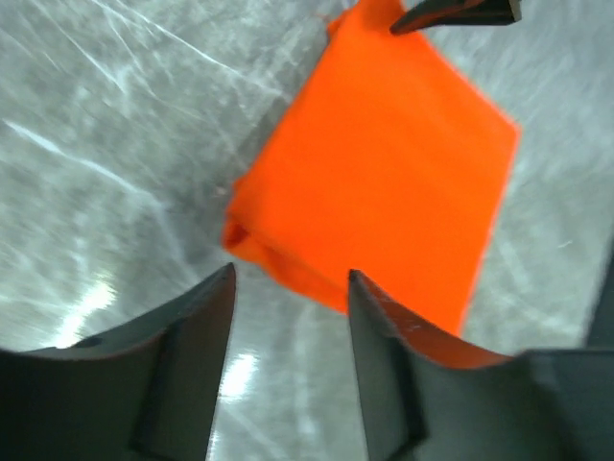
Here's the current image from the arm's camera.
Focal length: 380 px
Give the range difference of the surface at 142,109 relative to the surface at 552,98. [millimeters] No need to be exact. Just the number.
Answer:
-176
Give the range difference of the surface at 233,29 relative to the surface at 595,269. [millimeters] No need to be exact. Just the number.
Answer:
-155
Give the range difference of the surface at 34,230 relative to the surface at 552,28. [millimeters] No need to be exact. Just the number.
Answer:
-215
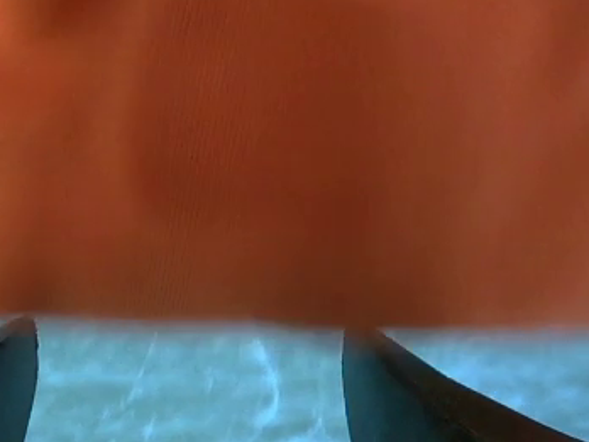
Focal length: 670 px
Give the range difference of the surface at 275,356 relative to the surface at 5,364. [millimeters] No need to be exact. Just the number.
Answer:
71
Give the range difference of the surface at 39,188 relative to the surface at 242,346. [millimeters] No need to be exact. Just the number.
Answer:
-88
